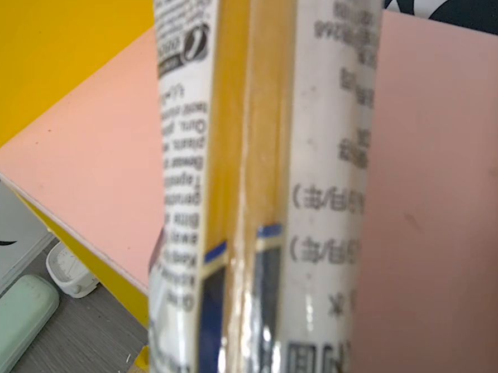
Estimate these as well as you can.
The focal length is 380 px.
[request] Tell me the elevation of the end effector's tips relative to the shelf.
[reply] roughly 28 mm
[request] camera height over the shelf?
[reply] roughly 132 mm
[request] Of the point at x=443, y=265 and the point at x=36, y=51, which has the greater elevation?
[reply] the point at x=36, y=51
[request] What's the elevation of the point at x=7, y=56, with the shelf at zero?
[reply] roughly 36 mm
